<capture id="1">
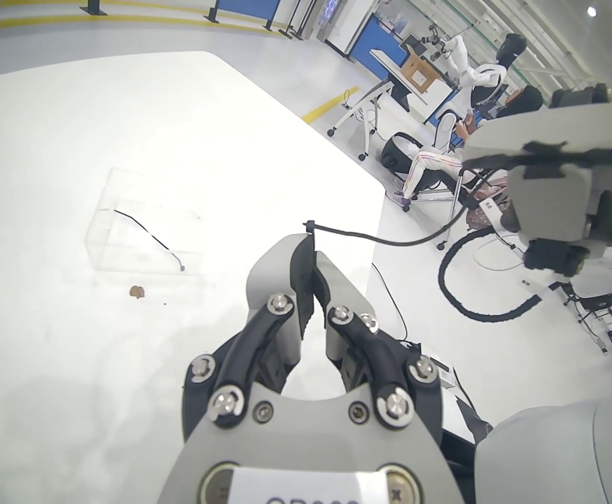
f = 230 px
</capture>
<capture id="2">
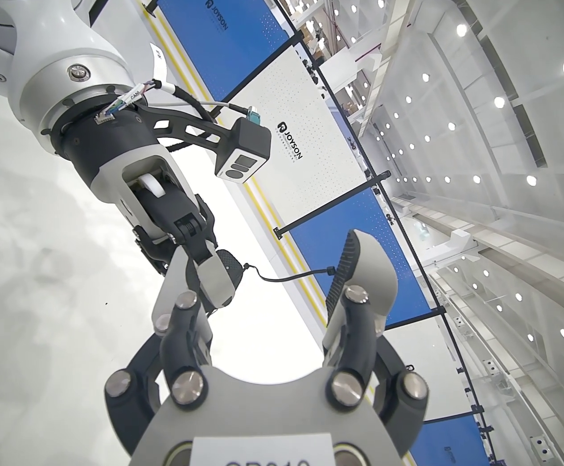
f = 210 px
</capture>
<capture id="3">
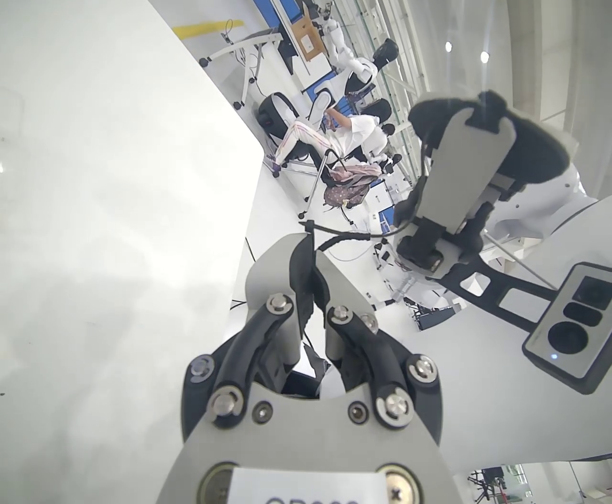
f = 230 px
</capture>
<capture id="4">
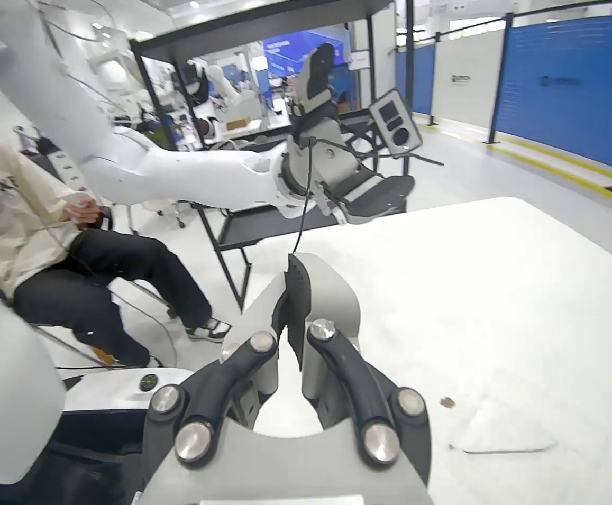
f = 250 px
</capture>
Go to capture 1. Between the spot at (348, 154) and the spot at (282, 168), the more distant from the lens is the spot at (348, 154).
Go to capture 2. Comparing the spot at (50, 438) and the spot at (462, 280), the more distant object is the spot at (462, 280).
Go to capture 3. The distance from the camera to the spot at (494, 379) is 0.267 m.
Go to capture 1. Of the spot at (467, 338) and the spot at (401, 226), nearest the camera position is the spot at (467, 338).
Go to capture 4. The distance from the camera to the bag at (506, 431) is 0.232 m.
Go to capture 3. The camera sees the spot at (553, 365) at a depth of 0.109 m.
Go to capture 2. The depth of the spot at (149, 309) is 0.300 m.
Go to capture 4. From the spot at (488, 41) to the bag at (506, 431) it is 2.410 m.
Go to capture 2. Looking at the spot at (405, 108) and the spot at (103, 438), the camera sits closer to the spot at (103, 438).
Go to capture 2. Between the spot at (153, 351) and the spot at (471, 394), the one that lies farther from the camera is the spot at (471, 394).
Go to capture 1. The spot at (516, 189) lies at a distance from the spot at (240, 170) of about 0.376 m.
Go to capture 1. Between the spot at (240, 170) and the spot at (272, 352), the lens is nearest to the spot at (272, 352).
